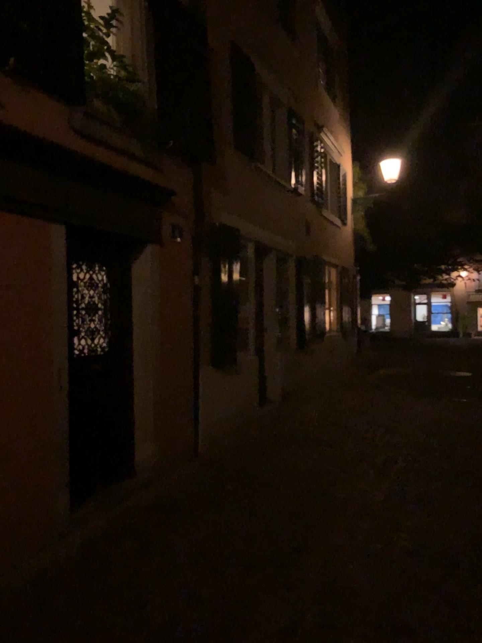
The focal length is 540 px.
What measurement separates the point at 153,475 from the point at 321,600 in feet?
7.23

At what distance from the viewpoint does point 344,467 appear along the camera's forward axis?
194 inches

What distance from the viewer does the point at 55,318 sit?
137 inches

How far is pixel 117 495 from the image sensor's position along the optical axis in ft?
13.7

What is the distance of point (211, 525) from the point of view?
373 cm

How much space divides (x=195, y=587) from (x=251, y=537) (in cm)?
67

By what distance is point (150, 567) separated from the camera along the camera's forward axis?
3168 mm

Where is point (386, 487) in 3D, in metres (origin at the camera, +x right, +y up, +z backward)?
(1.18, -1.40, -4.36)

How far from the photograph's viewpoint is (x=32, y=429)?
10.8 feet

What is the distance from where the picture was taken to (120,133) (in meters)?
4.11

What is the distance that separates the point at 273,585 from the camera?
2.96 metres

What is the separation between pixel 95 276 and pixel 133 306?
463 millimetres

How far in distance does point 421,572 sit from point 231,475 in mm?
2040

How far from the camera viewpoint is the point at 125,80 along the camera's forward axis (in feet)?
13.5

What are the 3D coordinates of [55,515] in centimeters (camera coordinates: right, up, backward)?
(-119, -129, -347)

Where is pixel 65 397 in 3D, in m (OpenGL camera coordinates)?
(-1.16, -0.55, -3.58)
